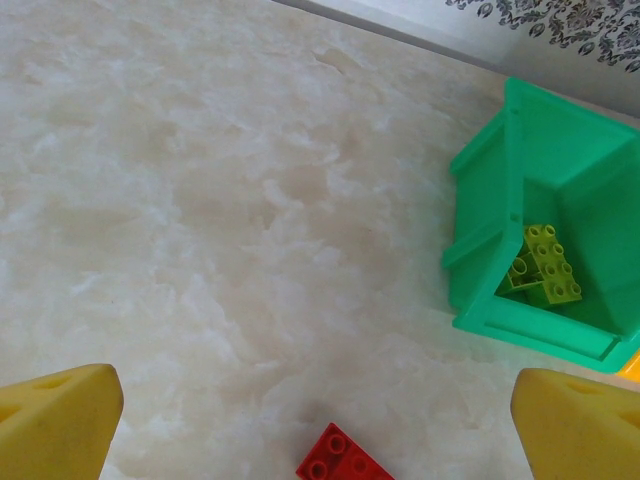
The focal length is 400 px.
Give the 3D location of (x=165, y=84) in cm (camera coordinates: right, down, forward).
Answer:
(-11.6, -12.4, 30.6)

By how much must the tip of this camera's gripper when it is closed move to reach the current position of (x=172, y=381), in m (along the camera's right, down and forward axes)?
(-0.081, 0.044, 0.128)

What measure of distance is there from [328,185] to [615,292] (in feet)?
0.711

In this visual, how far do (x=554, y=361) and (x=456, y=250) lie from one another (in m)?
0.114

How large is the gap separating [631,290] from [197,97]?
341mm

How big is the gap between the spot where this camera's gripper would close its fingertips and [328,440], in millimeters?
135

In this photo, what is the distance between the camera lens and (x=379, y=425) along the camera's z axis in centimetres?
24.0

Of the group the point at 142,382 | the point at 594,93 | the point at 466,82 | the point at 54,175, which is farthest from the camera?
the point at 594,93

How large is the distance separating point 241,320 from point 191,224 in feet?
0.240

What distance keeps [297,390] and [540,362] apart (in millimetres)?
183

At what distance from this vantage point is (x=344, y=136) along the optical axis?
1.080ft

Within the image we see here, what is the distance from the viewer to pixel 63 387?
0.253ft

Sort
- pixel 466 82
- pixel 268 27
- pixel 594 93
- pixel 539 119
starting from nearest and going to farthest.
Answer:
pixel 539 119, pixel 268 27, pixel 466 82, pixel 594 93

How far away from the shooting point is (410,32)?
41.5 centimetres

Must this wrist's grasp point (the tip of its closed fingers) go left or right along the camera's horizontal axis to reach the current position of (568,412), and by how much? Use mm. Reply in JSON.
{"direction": "right", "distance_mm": 49}

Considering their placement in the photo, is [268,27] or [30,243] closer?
[30,243]

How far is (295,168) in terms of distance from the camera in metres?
0.303

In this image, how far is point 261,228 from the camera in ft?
0.903

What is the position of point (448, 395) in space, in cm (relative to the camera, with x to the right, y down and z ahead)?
(8.9, 10.1, 25.9)

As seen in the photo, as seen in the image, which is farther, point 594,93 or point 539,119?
point 594,93

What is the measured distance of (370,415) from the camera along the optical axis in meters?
0.241

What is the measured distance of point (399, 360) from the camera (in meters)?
0.260

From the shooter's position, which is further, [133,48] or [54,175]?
[133,48]

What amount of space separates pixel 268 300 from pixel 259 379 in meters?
0.049

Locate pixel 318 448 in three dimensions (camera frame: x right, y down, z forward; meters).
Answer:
(0.003, 0.109, 0.209)

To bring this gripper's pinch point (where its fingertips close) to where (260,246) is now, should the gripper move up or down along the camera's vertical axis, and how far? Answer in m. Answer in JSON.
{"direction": "up", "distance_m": 0.032}

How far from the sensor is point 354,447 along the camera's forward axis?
21.3 cm
